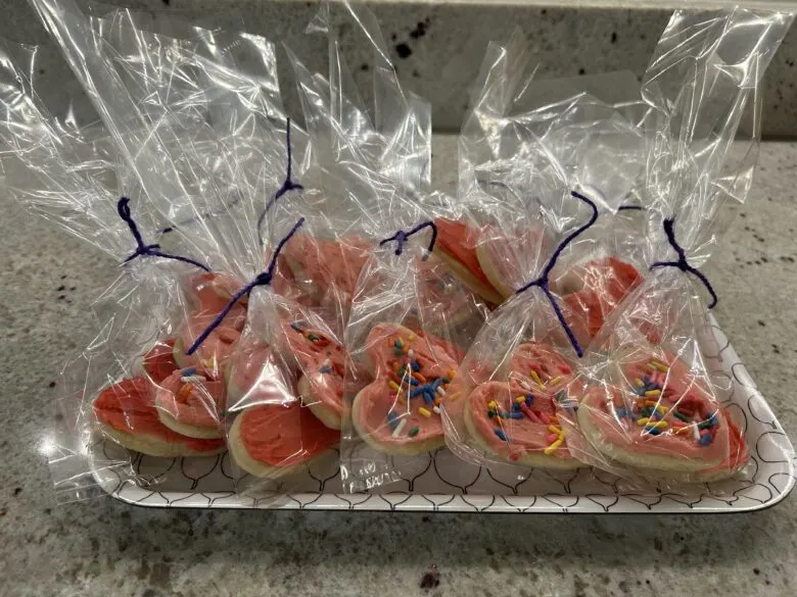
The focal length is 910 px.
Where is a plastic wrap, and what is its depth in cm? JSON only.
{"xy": [380, 270], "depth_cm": 47.8}
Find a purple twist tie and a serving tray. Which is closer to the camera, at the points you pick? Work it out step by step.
Purple twist tie: at (550, 266), depth ≈ 46.6 cm
Serving tray: at (487, 485), depth ≈ 41.8 cm
Depths: 41.8 < 46.6
Closer to the camera: serving tray
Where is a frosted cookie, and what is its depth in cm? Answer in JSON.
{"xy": [657, 417], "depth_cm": 41.6}
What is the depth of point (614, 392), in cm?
42.9
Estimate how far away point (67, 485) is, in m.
0.420
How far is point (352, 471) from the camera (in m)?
0.409
